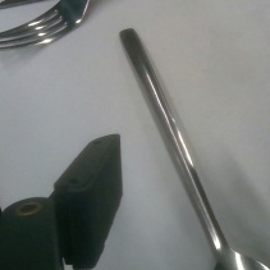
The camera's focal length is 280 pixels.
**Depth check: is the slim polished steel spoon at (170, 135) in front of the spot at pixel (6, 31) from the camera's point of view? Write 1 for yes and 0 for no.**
1

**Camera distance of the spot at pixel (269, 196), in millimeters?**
About 121 mm.

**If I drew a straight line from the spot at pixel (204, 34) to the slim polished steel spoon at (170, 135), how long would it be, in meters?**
About 0.064 m.

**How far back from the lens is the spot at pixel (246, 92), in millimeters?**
About 140 mm.

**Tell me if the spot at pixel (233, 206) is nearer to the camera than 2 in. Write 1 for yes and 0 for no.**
0

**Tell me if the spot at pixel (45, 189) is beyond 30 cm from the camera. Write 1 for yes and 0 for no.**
0

